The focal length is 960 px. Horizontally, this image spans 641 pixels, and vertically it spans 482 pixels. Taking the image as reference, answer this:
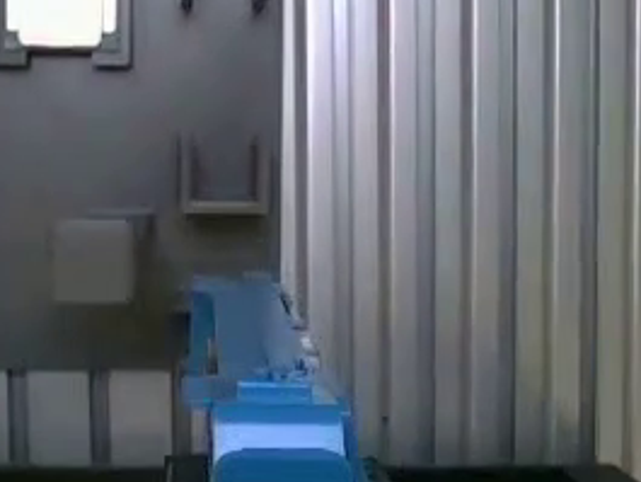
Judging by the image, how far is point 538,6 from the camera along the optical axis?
18.27 inches

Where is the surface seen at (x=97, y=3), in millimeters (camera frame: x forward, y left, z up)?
(415, 100, 106)

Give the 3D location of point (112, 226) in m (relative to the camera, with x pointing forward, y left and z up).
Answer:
(0.308, 0.068, 0.005)

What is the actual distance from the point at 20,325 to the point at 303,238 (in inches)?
5.54

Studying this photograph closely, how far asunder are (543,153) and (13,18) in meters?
0.26

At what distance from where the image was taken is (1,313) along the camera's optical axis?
0.44m

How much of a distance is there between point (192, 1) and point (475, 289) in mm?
193

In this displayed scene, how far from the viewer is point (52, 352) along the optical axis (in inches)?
17.45

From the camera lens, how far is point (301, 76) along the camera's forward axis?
0.45 metres

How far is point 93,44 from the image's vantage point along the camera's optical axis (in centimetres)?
41.6

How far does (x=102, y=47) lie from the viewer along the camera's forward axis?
42.1 centimetres

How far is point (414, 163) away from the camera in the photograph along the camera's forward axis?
1.518ft

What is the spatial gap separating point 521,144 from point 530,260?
5.6 cm

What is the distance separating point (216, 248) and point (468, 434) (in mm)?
153

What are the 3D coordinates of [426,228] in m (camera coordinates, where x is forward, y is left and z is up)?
(0.471, -0.050, 0.006)

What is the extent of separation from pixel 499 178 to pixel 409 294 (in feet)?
0.23

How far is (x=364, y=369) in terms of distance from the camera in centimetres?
47.0

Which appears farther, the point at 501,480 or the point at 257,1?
the point at 501,480

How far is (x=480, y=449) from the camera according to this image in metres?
0.48
